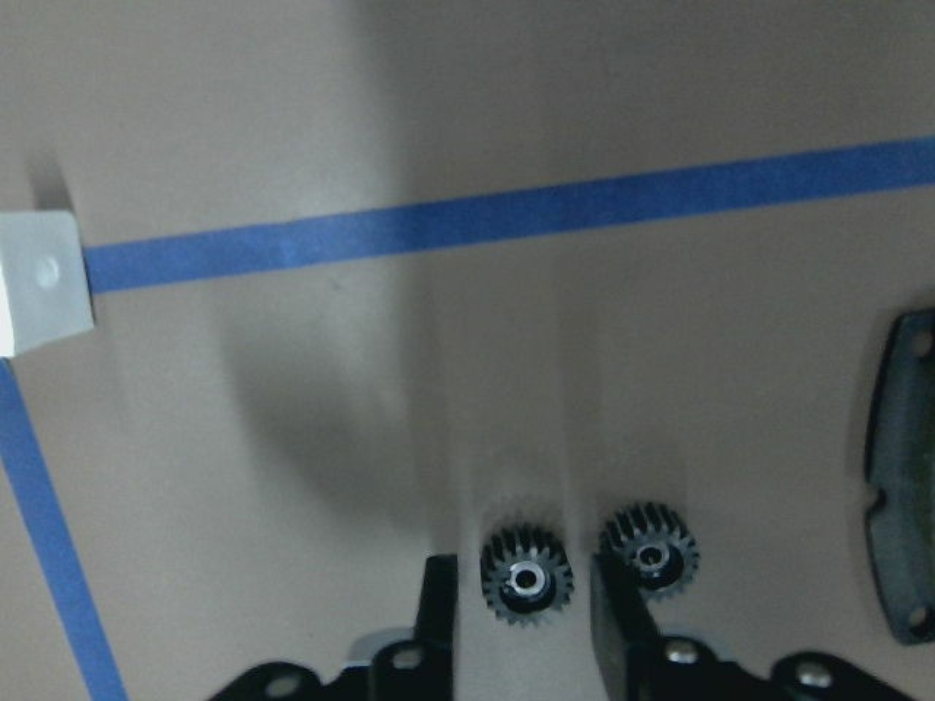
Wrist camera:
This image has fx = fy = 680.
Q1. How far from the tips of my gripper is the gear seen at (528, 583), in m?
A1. 0.005 m

